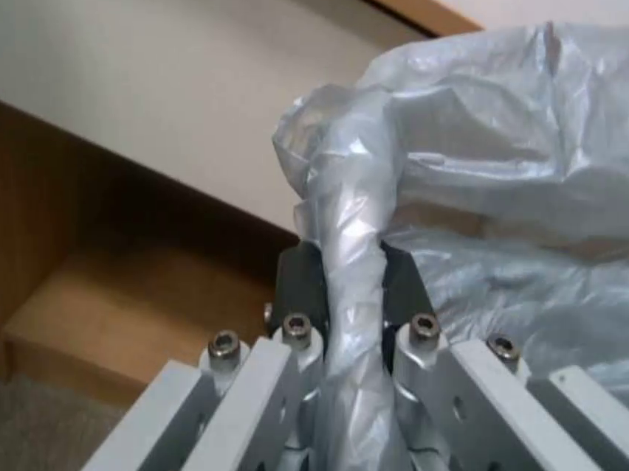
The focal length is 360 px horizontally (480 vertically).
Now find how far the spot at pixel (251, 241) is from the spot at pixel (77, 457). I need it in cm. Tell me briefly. ~32.1 cm
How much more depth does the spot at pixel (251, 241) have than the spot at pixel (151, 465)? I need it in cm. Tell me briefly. Roughly 53.7 cm farther from the camera.
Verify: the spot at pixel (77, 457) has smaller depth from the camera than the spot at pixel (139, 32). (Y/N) N
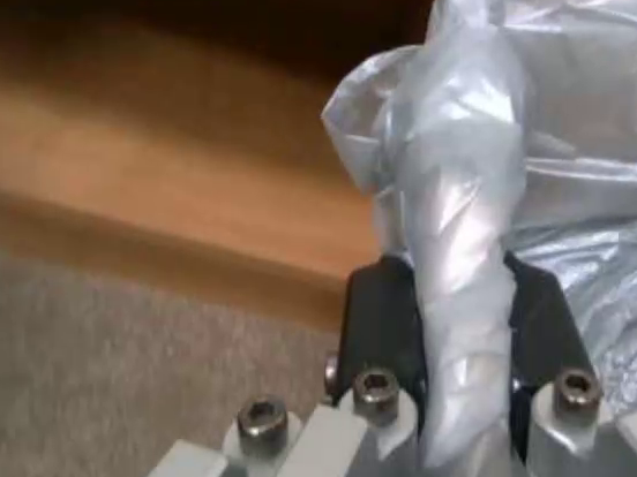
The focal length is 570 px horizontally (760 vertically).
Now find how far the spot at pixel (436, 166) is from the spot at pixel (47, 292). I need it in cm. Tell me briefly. ~42.2 cm
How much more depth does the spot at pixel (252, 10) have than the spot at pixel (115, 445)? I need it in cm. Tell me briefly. Roughly 19.6 cm farther from the camera.
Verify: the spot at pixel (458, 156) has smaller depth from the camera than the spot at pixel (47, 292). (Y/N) Y
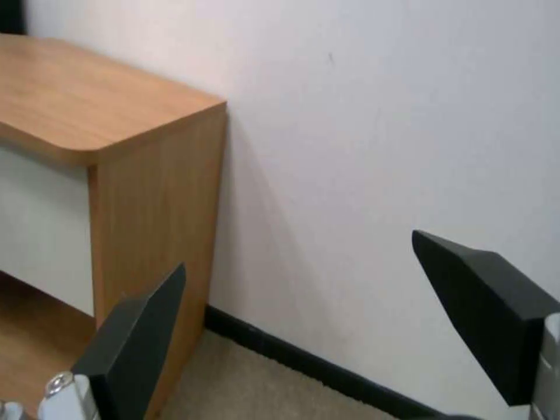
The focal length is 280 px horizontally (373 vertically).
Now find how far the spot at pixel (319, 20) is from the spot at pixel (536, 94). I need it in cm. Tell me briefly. ~34.8 cm
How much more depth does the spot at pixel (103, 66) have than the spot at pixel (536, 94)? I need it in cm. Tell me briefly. Roughly 8.2 cm farther from the camera.
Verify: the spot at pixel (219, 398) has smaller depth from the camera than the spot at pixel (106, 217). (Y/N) N
